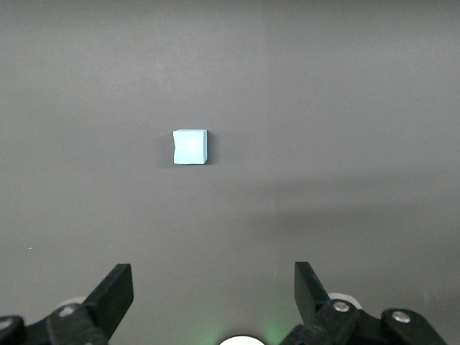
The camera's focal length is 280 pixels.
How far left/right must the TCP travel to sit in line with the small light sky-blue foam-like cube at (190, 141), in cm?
Left by 7.0 cm.
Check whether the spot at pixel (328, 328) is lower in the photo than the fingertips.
Yes.
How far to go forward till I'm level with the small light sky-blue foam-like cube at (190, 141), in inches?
Approx. 15.0 in.
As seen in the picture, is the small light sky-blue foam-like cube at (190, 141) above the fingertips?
Yes.
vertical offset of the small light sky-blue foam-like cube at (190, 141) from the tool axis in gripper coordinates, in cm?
Up by 9.4 cm.
